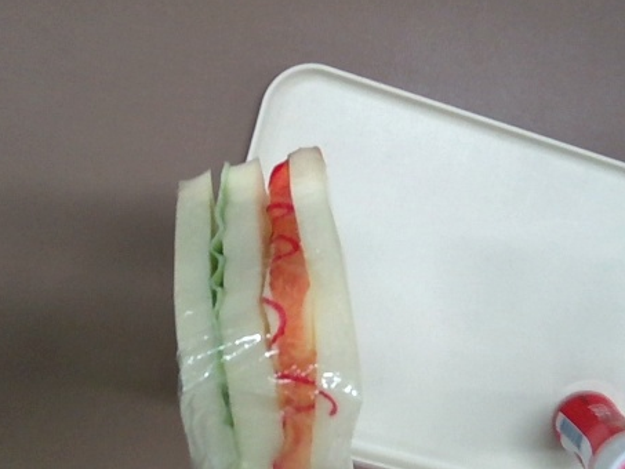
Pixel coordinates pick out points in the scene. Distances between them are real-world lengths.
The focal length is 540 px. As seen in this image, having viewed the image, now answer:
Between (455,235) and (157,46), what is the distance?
241 mm

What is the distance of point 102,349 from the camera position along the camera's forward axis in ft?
1.304

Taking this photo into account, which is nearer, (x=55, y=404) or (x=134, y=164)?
(x=134, y=164)

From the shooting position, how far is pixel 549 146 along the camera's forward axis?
0.367m

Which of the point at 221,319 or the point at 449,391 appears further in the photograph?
the point at 449,391

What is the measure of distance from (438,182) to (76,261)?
0.262 meters

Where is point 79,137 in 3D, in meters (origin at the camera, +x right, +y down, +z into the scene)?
(-0.159, -0.066, 0.378)

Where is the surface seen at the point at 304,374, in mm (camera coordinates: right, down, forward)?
(-2, 34, 129)

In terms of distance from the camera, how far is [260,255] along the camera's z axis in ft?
0.480

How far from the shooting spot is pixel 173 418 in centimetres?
40.3

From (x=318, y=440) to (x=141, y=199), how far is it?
294 millimetres

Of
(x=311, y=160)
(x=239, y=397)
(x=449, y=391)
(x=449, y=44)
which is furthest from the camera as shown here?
(x=449, y=391)

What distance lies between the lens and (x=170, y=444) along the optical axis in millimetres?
405

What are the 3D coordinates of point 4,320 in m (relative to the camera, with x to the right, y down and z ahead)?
(-0.222, 0.063, 0.397)

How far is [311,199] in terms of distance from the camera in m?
0.156

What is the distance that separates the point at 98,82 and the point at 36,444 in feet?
0.892

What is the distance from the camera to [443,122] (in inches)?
14.46

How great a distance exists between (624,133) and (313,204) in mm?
309

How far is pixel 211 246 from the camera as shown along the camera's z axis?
154 millimetres

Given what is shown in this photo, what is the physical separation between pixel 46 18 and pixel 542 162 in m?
0.350

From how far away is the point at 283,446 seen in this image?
0.399 ft

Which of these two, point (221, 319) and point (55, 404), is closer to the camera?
point (221, 319)

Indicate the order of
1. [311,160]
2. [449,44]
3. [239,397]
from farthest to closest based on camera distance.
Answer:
[449,44]
[311,160]
[239,397]
